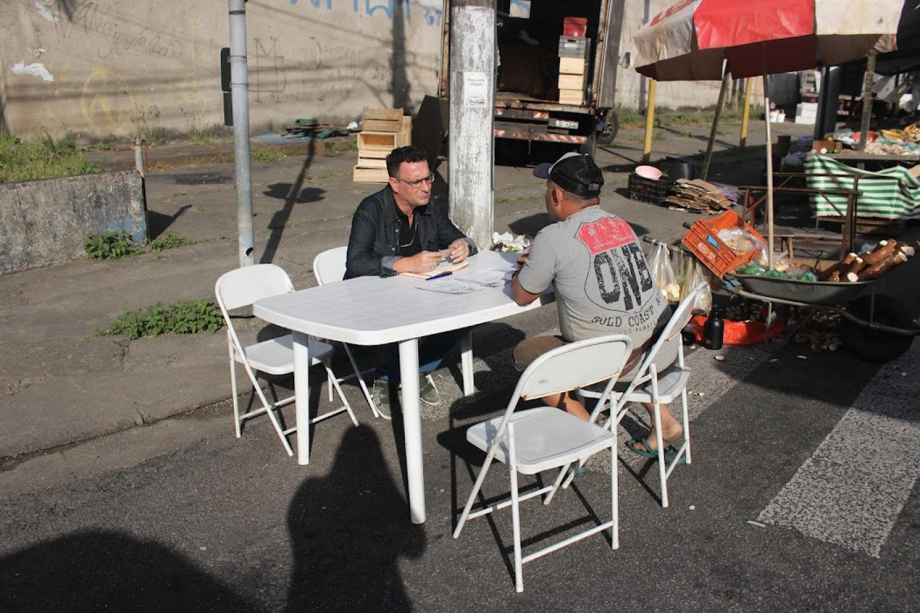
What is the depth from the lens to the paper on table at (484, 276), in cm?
418.0
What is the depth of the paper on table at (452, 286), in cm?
397.9
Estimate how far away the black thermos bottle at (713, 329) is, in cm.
566.8
